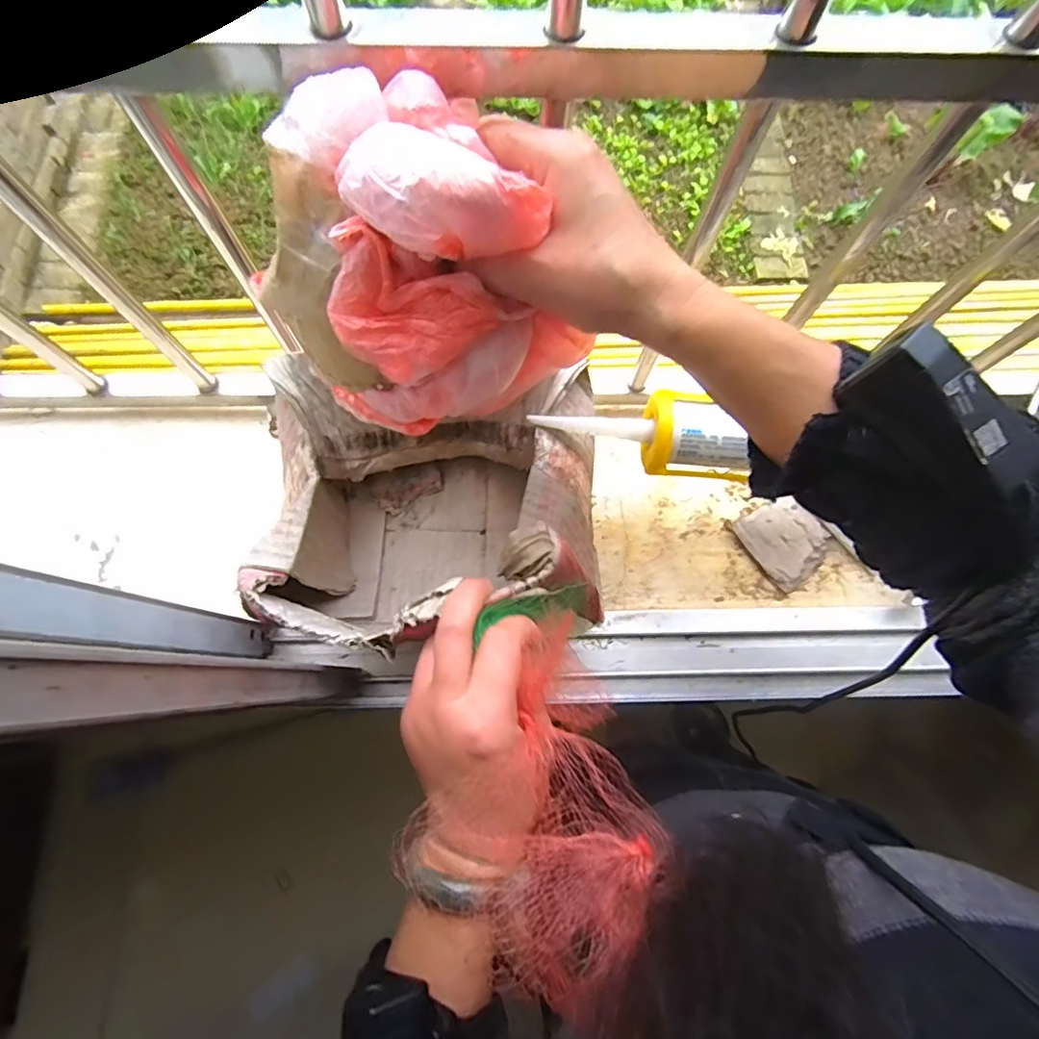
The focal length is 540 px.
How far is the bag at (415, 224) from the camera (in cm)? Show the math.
Edges: (415, 70), (415, 436)
Real span ≈ 17.5 cm
Span in the image = 436 - 70 = 366 px
Distance from the camera = focal length × real span / span in the image = 540 × 17.5 / 366 = 25.8 cm
